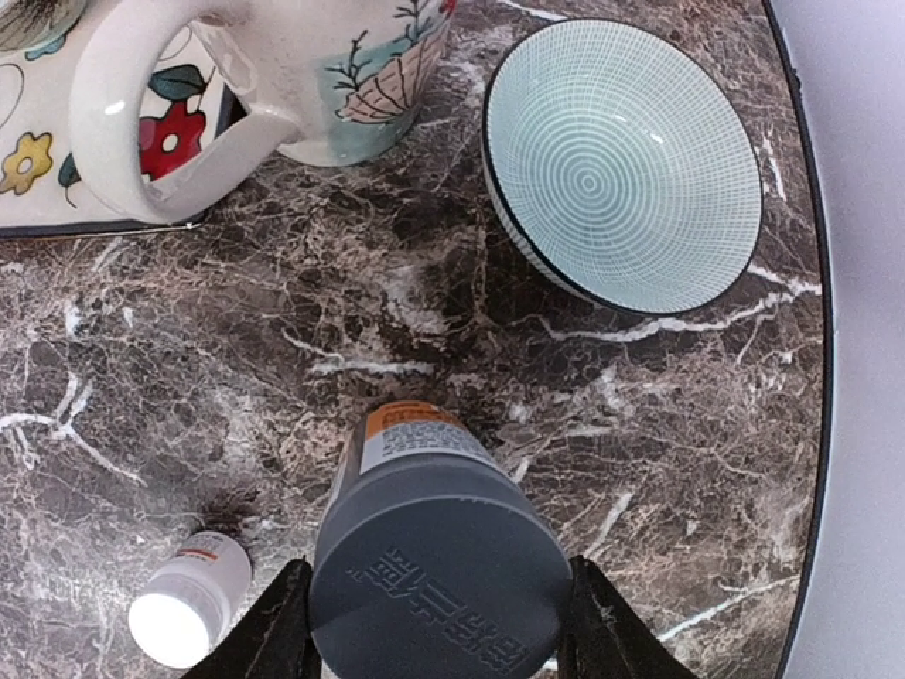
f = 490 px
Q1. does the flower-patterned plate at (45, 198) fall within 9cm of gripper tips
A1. No.

